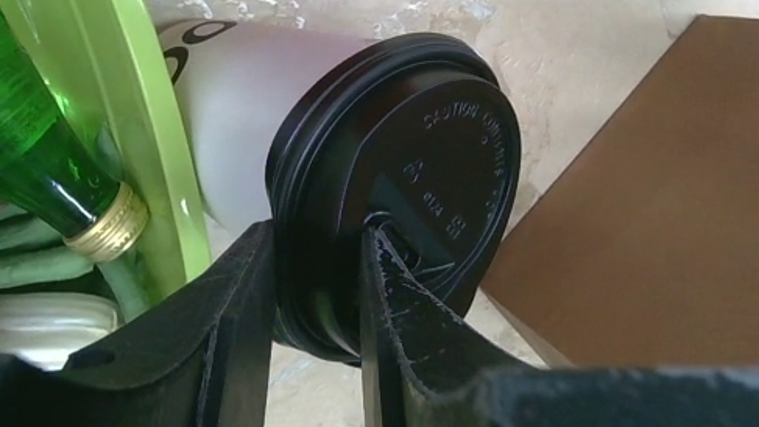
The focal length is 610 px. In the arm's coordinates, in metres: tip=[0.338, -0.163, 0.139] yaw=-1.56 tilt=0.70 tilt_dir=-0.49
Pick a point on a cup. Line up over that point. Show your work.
Cup: pixel (326, 133)
Going straight down, the gripper lands at: (317, 237)
Offset right in the image ~ 0.000 m
Offset up in the image ~ 0.027 m
Image right, in the arm's axes = (cos(yaw), sin(yaw)) = (cos(-1.56), sin(-1.56)) = (0.011, -1.000)
Image up, in the arm's axes = (-sin(yaw), cos(yaw)) = (1.000, 0.011)
Move = offset right * image right + offset up * image up = 0.000 * (0.011, -1.000) + 0.027 * (1.000, 0.011) = (0.027, 0.000) m
Target = tip + move = (0.338, -0.163) + (0.027, 0.000) = (0.365, -0.163) m
Distance to move = sqrt(0.027**2 + 0.000**2) = 0.027 m
Already lined up (within 0.02 m)? 0.027 >= 0.02, so no
